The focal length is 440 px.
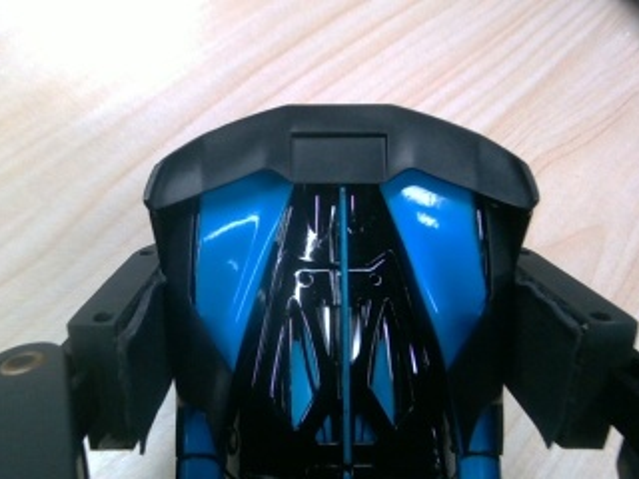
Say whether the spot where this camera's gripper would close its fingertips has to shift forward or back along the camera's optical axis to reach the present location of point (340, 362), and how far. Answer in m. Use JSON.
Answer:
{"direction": "back", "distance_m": 0.040}

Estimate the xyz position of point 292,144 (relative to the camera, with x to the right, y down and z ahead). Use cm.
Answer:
(-0.5, -1.6, 7.4)

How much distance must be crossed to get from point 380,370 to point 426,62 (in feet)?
0.49

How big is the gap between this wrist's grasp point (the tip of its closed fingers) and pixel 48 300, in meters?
0.09

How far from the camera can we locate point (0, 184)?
0.467 feet

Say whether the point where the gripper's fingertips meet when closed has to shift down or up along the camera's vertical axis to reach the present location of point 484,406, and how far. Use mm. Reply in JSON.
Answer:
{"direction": "down", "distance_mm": 21}

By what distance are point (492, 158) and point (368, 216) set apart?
0.93 inches

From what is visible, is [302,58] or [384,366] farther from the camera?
[302,58]

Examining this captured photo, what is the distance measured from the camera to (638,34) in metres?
0.20

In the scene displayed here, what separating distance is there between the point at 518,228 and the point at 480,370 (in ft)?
0.09

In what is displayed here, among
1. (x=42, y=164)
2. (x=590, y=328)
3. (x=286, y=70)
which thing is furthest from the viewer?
(x=286, y=70)

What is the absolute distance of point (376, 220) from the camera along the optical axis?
0.248 ft

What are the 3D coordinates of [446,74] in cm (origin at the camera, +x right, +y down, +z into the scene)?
(5.2, -6.9, 18.4)

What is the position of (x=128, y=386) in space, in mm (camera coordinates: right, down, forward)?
(-29, 22, 63)

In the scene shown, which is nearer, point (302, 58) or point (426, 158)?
point (426, 158)

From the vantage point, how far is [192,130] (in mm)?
159

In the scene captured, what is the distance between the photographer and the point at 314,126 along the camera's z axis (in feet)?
0.24

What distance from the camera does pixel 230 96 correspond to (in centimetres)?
16.7

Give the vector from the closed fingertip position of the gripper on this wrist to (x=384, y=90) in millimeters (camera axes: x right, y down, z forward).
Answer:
(25, -68, 63)

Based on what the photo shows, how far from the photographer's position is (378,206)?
7.6cm

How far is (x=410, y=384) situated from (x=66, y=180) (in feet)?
0.44

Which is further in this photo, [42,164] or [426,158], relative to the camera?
[42,164]

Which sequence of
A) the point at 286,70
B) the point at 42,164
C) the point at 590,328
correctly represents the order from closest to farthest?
the point at 590,328 < the point at 42,164 < the point at 286,70

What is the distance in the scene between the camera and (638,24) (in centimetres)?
20.7

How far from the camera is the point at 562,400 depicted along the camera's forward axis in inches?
2.67

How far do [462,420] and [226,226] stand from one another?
0.05m

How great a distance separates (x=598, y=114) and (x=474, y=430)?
164mm
